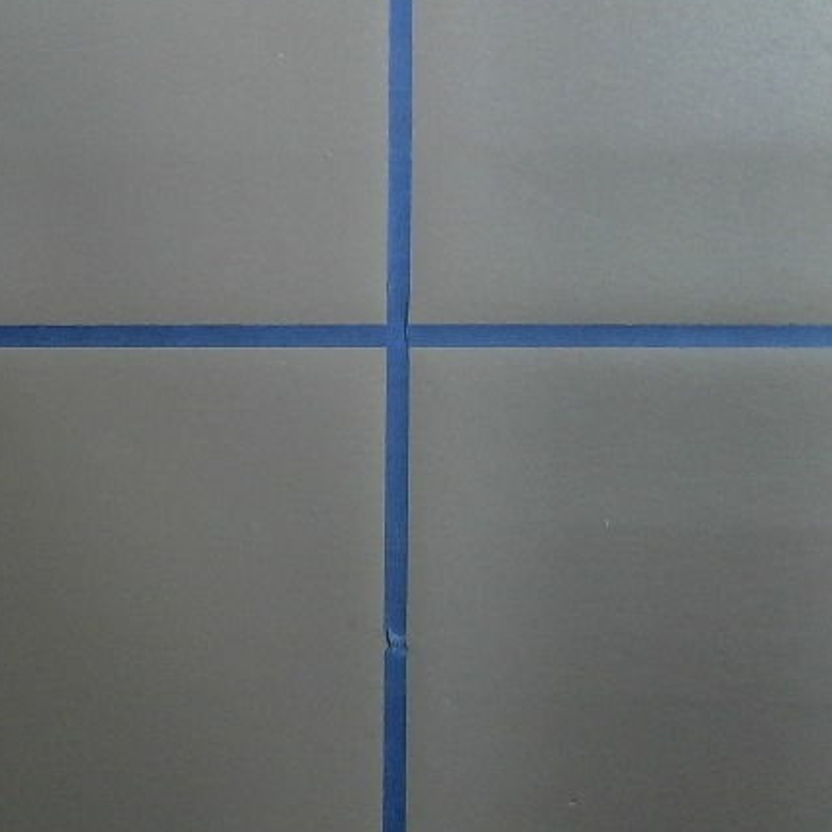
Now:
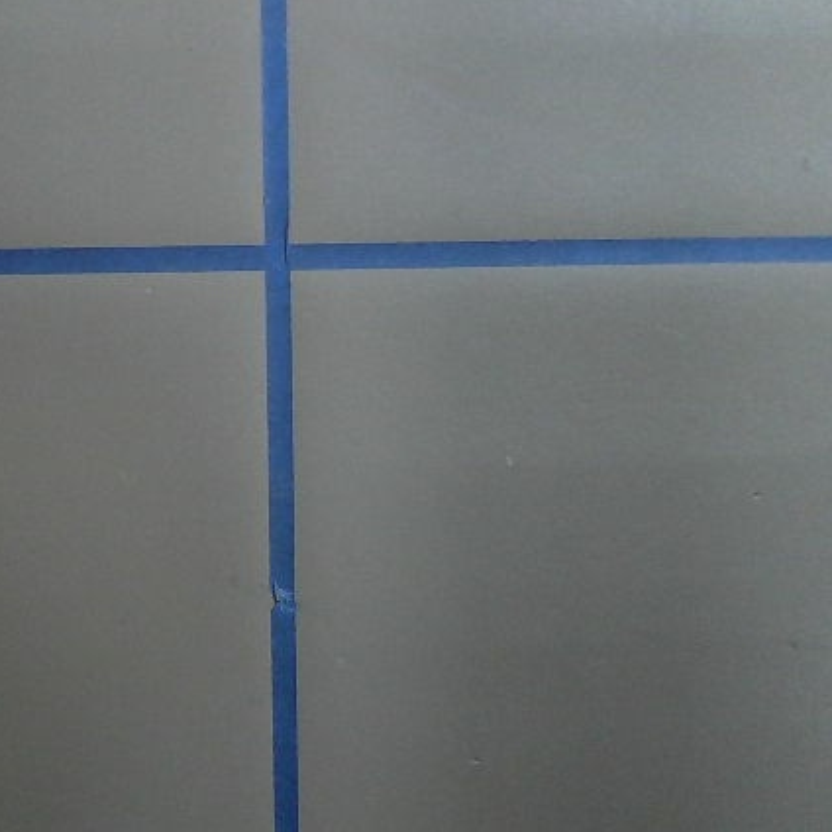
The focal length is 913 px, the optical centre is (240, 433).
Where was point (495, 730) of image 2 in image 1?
[592, 774]
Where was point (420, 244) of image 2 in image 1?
[527, 326]
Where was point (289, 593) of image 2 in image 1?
[401, 637]
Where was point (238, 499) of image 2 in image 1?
[357, 549]
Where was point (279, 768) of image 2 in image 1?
[388, 799]
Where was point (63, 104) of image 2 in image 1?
[216, 203]
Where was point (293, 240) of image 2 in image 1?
[412, 321]
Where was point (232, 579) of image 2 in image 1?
[350, 622]
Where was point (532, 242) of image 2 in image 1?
[629, 326]
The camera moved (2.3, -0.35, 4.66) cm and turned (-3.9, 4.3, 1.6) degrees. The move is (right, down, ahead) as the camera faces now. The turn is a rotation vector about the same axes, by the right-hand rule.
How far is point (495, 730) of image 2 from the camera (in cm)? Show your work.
Same point in image 1: (592, 774)
Lens distortion: small
Corrected for the turn = (592, 774) rotated by (3.9, -4.3, -1.6) degrees = (517, 689)
Shift in y = 689 - 730 = -41 px
Pixels from centre = 689 - 433 = 256 px
Depth = (focal length * move down - pixels from centre * move ahead) / shift = (913 * (-0.35) - 256 * 4.66) / (-41) = (-319.55 - 1192.96) / (-41) = -1512.51 / (-41) = 36.9 cm
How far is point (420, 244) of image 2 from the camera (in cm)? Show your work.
Same point in image 1: (527, 326)
Lens distortion: small
Corrected for the turn = (527, 326) rotated by (3.9, -4.3, -1.6) degrees = (452, 258)
Shift in x = 452 - 420 = 32 px
Pixels from centre = 452 - 240 = 212 px
Depth = (focal length * move right - pixels from centre * move ahead) / shift = (913 * 2.3 - 212 * 4.66) / 32 = (2099.9 - 987.92) / 32 = 1111.98 / 32 = 34.7 cm
